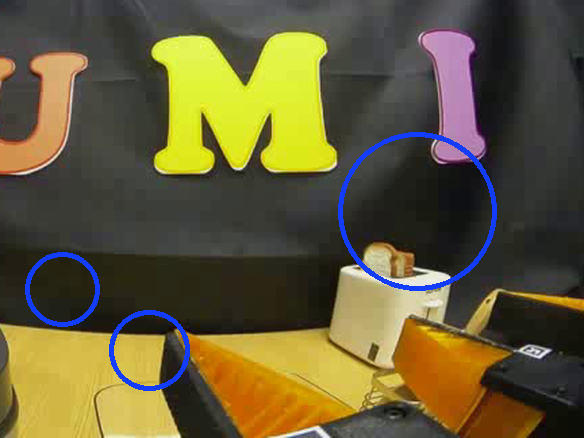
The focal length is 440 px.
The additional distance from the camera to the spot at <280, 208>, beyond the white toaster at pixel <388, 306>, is five inches.
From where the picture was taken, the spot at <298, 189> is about thirty inches away.
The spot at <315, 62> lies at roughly twenty-nine inches from the camera.
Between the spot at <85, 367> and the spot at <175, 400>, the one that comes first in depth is the spot at <175, 400>.
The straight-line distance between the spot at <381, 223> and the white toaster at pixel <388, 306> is eight inches.
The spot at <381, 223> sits thirty-one inches from the camera.
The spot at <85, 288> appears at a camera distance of twenty-eight inches.
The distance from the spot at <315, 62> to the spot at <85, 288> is twenty-five inches.
